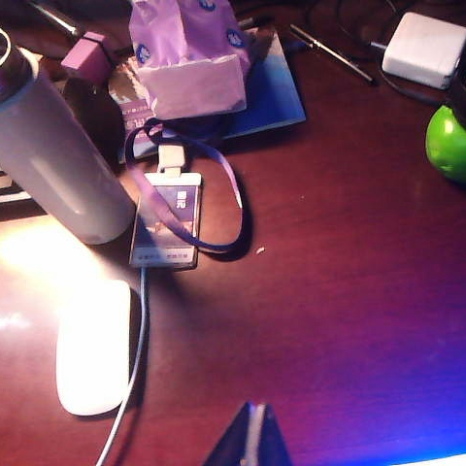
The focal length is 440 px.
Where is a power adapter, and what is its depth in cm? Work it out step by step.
Position in the image: (423, 49)
Edge pixels: (414, 82), (434, 19)
Size in the image = sqrt((434 - 414)**2 + (82 - 19)**2) = 66 px
Real size ~ 8.0 cm
Distance = focal length * real size / size in the image = 440 * 8.0 / 66 = 53.3 cm
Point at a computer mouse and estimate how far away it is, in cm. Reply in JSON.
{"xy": [92, 347], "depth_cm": 36.8}
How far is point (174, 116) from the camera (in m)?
0.46
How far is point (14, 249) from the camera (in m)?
0.43
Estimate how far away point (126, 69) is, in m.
0.52
